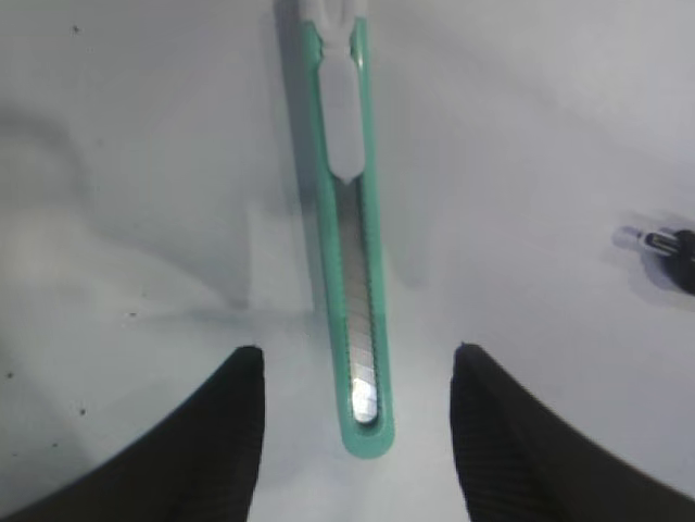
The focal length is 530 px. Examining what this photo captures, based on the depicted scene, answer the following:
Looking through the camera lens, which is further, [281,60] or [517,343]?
[517,343]

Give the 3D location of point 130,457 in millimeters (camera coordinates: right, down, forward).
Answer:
(-31, 30, 76)

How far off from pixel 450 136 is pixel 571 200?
0.125ft

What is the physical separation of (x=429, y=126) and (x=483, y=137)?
1.5cm

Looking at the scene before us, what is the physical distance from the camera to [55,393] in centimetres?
14.9

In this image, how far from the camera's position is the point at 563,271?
0.150m

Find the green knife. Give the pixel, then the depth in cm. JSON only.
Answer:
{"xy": [345, 228], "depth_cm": 13.8}

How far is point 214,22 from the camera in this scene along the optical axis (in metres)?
0.131

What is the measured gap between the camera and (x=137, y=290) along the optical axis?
5.67 inches

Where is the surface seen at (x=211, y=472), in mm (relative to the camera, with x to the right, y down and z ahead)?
(-20, 34, 80)

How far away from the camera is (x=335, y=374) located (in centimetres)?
15.0

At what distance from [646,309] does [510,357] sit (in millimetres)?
41

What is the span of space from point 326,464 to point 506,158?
10.2cm

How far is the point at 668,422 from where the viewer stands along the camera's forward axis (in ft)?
0.535

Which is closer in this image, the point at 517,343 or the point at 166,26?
the point at 166,26

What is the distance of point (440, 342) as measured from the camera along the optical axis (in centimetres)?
15.3

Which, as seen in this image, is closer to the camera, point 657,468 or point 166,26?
point 166,26

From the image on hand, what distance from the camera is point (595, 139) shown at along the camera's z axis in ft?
0.466
